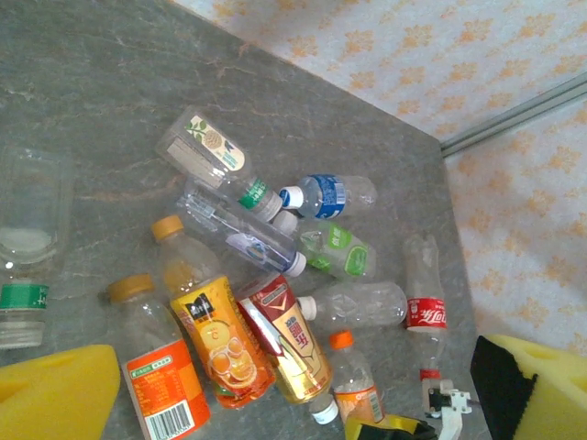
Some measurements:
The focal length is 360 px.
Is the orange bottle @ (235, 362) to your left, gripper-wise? yes
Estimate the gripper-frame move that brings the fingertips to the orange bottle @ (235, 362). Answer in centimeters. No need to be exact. left by 6 centimeters, down by 21 centimeters and forward by 19 centimeters
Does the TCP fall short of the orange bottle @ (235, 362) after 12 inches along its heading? no
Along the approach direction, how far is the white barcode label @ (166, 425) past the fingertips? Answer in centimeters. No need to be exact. approximately 12 centimeters
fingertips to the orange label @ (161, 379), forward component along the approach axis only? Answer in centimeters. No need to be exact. approximately 15 centimeters
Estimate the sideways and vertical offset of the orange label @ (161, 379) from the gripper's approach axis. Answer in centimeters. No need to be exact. left by 11 centimeters and down by 19 centimeters
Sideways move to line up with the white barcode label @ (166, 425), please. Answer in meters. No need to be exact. left by 0.11 meters
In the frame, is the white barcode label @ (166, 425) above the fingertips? no
